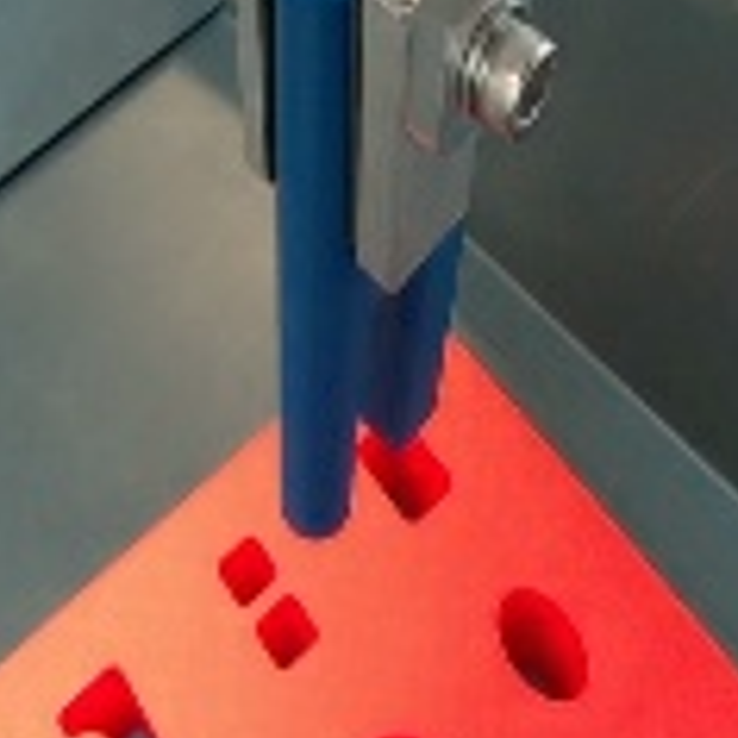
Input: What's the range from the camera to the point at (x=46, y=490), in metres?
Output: about 0.440 metres
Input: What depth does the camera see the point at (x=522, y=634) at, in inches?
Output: about 15.3 inches
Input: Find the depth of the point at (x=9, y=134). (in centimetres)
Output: about 51.9 centimetres
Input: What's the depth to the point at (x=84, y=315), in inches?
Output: about 19.0 inches
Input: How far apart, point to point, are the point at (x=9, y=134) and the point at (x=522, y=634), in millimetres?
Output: about 336 millimetres
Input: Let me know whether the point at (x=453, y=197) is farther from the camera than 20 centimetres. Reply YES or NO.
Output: NO
